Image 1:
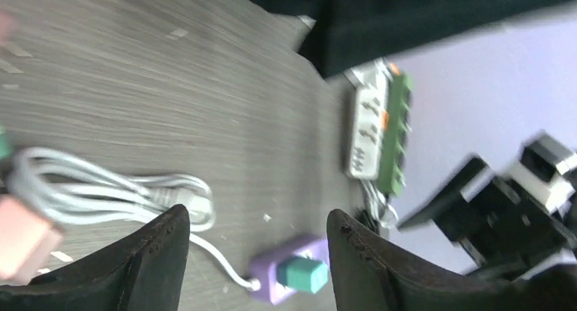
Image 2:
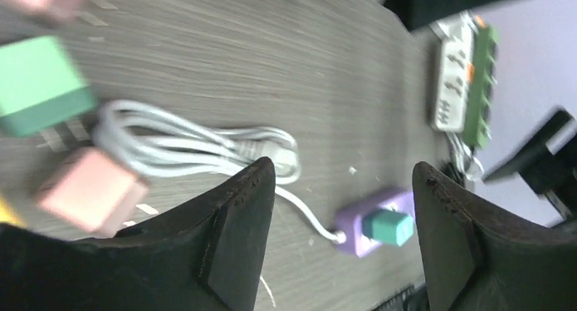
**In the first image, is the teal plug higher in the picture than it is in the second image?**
No.

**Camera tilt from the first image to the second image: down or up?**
Down.

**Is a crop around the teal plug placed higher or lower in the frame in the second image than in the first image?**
Higher.

